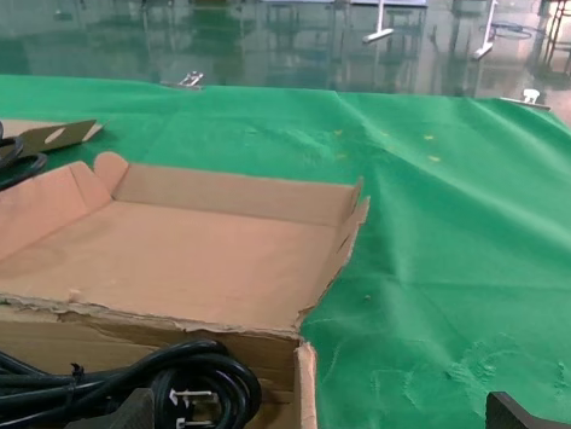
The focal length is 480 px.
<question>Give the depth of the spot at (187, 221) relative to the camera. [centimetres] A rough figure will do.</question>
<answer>42</answer>
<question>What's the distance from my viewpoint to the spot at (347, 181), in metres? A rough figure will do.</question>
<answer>0.49</answer>
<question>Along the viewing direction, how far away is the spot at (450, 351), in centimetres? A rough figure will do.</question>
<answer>30</answer>
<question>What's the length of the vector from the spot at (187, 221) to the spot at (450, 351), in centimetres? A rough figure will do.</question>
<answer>24</answer>
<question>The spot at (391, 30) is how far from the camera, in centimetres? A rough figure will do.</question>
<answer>384</answer>
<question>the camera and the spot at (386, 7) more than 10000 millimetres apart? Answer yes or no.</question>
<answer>no</answer>
